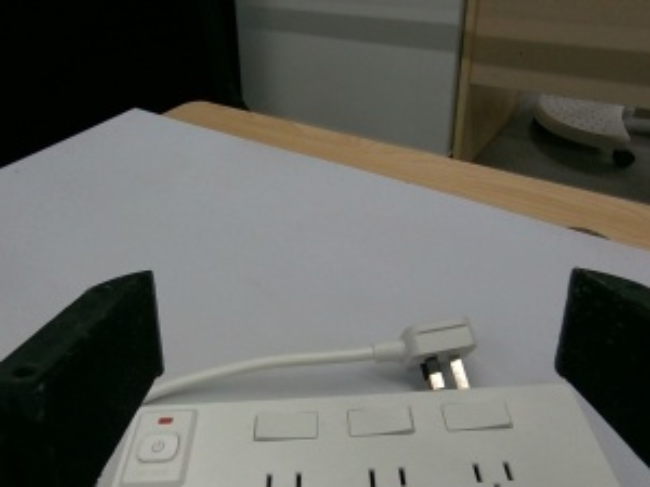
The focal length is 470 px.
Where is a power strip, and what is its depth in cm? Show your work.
Pixel: (482, 451)
Edges: (124, 452), (601, 452)
Size in the image = 601 - 124 = 477 px
True size ≈ 20.8 cm
Depth = focal length × true size / size in the image = 470 × 20.8 / 477 = 20.5 cm
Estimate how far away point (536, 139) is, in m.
1.72
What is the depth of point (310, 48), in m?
1.53
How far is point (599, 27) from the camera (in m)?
1.15
